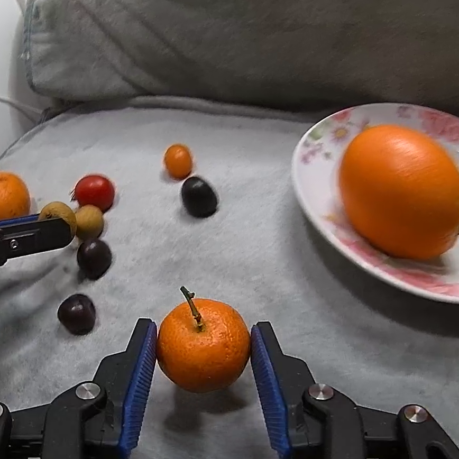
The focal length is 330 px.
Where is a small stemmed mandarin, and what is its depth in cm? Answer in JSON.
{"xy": [203, 345], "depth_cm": 11.0}
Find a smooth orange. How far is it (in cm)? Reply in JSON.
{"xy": [403, 191], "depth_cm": 12.3}
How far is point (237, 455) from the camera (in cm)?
11.6
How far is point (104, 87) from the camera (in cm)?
37.6
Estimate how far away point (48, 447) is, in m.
0.056
